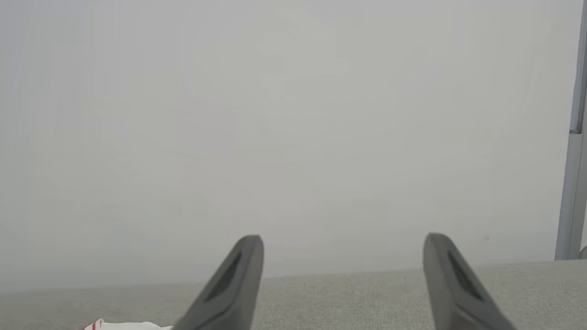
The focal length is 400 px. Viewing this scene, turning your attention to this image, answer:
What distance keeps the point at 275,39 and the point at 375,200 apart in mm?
258

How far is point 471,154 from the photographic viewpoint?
52.6 cm

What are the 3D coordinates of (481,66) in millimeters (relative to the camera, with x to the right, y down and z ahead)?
(238, -126, 490)

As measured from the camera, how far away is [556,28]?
0.461 metres

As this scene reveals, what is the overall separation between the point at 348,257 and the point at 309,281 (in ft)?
0.593

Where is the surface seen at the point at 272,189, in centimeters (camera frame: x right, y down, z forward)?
(-3.0, 3.6, 58.3)

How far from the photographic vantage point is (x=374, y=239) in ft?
1.919

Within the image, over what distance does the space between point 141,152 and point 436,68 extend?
0.423 metres

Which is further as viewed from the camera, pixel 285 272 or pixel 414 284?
pixel 285 272

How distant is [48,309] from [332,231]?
360mm

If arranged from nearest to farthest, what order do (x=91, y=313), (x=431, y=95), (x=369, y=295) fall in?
(x=369, y=295), (x=91, y=313), (x=431, y=95)

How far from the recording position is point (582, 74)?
518mm

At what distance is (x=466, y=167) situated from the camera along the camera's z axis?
53.2cm

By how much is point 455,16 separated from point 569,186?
0.968ft

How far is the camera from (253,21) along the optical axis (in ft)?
1.694

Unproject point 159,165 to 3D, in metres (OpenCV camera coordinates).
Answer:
(-0.192, 0.002, 0.597)

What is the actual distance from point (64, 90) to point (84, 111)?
0.037m

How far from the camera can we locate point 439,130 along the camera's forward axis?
0.523 m

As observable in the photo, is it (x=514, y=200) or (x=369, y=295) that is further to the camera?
(x=514, y=200)

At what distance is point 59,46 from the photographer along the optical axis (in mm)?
564

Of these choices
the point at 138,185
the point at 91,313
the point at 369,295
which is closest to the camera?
the point at 369,295

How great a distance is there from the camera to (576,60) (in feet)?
1.534

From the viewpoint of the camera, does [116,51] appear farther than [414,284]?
Yes
